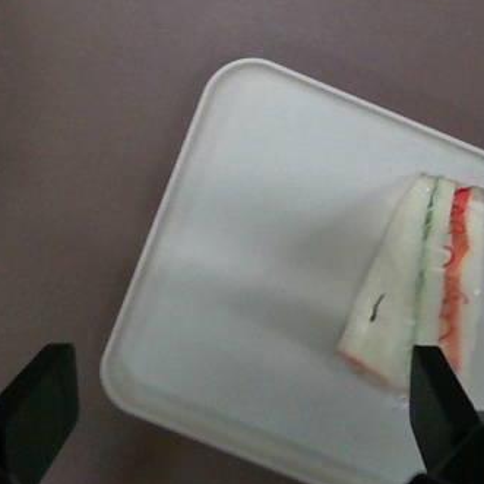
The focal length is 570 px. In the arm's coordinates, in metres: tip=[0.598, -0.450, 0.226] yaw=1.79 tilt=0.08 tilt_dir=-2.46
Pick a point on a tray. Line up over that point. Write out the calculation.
Tray: pixel (259, 237)
Where the gripper would land: (283, 218)
Gap right in the picture ≈ -0.016 m
Gap up in the picture ≈ -0.014 m
Picture right, in the arm's axes = (cos(yaw), sin(yaw)) = (cos(1.79), sin(1.79)) = (-0.217, 0.976)
Picture up, in the arm's axes = (-sin(yaw), cos(yaw)) = (-0.976, -0.217)
Move = gap right · picture right + gap up · picture up = -0.016 · (-0.217, 0.976) + (-0.014) · (-0.976, -0.217) = (0.017, -0.013) m
New position = tip + move = (0.598, -0.450) + (0.017, -0.013) = (0.615, -0.463) m
Distance to move = √(0.017² + (-0.013)²) = 0.021 m
Lined up before the move (within 0.02 m)? 0.021 ≥ 0.02, so no
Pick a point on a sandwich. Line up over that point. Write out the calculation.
Sandwich: pixel (426, 274)
Where the gripper would land: (283, 218)
Gap right in the picture ≈ 0.097 m
Gap up in the picture ≈ -0.039 m
Picture right, in the arm's axes = (cos(yaw), sin(yaw)) = (cos(1.79), sin(1.79)) = (-0.217, 0.976)
Picture up, in the arm's axes = (-sin(yaw), cos(yaw)) = (-0.976, -0.217)
Move = gap right · picture right + gap up · picture up = 0.097 · (-0.217, 0.976) + (-0.039) · (-0.976, -0.217) = (0.017, 0.103) m
New position = tip + move = (0.598, -0.450) + (0.017, 0.103) = (0.615, -0.347) m
Distance to move = √(0.017² + 0.103²) = 0.104 m
Lined up before the move (within 0.02 m)? 0.104 ≥ 0.02, so no
